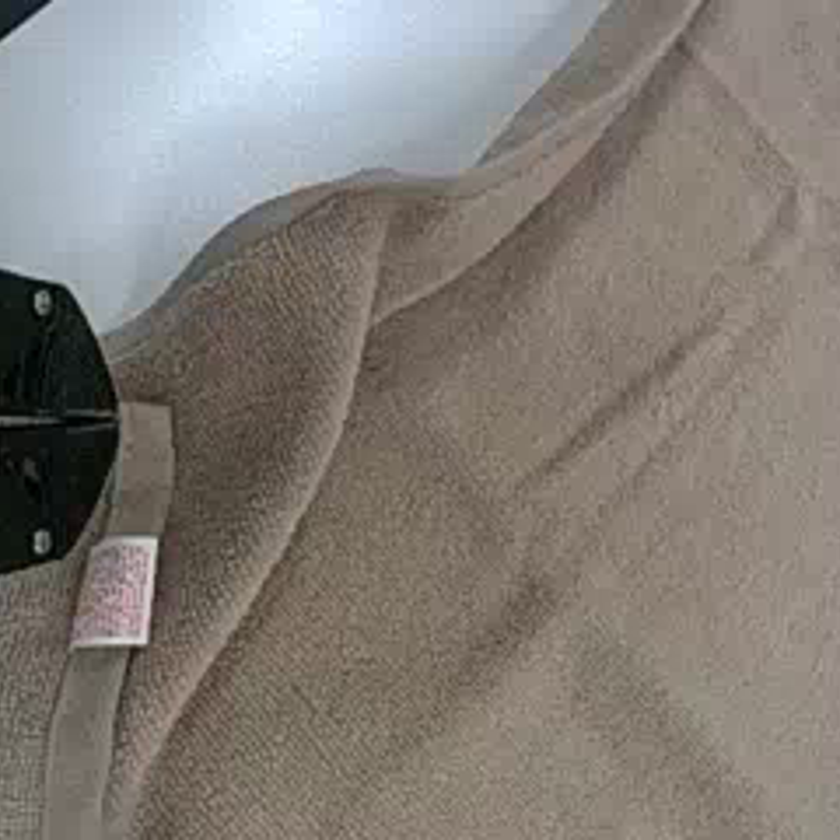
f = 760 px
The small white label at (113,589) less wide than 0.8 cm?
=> no
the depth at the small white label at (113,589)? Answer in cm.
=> Somewhere near 19.3 cm.
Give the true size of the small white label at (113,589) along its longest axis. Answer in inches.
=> I'd guess 1.1 in.
